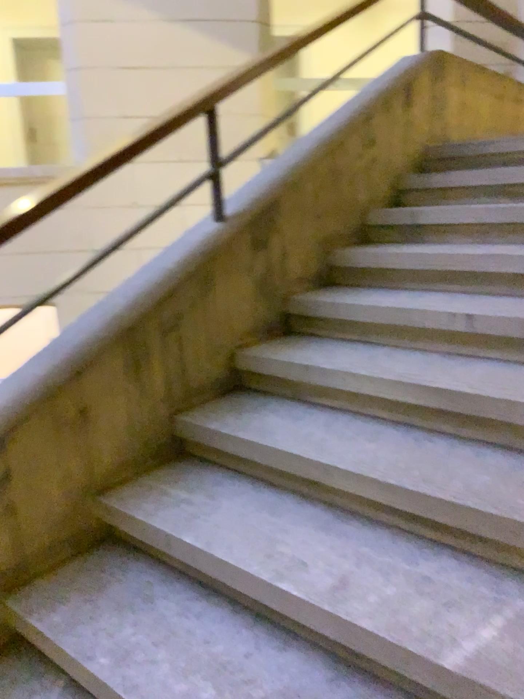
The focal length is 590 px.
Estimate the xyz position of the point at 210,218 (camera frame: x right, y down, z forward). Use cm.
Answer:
(-19, -46, 219)

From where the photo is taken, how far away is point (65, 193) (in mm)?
1713

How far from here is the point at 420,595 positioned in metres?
1.25

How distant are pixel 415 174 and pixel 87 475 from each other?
2.27 m

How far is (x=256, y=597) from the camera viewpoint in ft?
4.59

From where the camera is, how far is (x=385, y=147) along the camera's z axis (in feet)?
9.77

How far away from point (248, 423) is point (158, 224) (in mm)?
838

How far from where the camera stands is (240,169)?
98.7 inches

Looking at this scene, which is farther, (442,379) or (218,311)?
(218,311)

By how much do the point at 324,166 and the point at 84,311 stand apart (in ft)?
4.20

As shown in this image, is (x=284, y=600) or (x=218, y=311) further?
(x=218, y=311)

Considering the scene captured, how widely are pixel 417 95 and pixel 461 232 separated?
43.3 inches

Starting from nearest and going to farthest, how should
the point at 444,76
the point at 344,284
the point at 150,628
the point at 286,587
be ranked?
1. the point at 286,587
2. the point at 150,628
3. the point at 344,284
4. the point at 444,76

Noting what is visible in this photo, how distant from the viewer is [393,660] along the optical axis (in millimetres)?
1168

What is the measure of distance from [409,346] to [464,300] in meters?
0.26

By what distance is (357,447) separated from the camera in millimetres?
1632

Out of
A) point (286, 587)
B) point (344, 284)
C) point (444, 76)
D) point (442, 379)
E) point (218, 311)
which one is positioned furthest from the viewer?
point (444, 76)

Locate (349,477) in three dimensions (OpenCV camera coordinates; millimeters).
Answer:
(230, 353, 1521)

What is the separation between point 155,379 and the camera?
195cm

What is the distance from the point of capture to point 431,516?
1411 mm

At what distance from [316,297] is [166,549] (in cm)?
113

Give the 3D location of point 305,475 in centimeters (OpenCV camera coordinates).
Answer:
(13, 37, 164)

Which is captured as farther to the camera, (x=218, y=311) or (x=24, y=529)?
(x=218, y=311)
